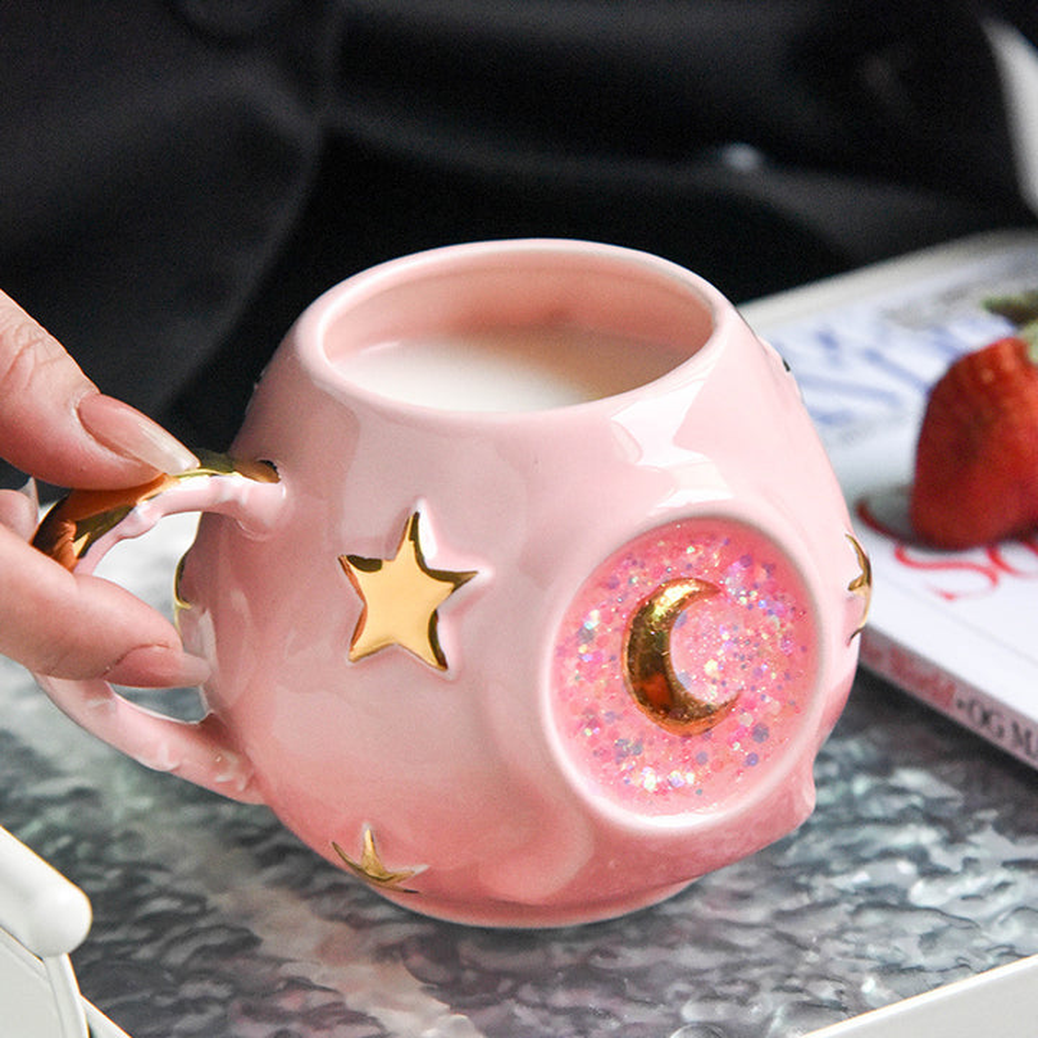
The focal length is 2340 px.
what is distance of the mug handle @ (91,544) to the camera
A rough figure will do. ~37 centimetres
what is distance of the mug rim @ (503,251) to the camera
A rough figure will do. ~43 centimetres
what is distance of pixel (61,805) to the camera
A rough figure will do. ~46 centimetres
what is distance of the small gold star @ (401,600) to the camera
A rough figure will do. ~37 centimetres
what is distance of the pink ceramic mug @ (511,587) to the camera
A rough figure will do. ~37 centimetres
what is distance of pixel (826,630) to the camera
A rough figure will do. ~39 centimetres
